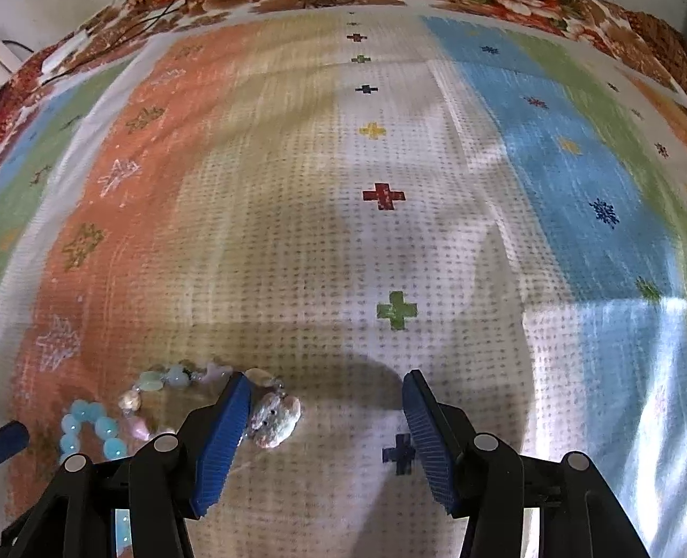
does the spot at [438, 343] sit further than 6 centimeters away from the lens yep
what is distance of the spot at [300, 169] to the camera
Give it in cm. around 17.4 centimeters
I wonder if the spot at [277, 113] is further away from the camera than the spot at [401, 422]. yep
What's the distance to the spot at [261, 208] from the camera position? Give it in cm. around 16.4 centimeters
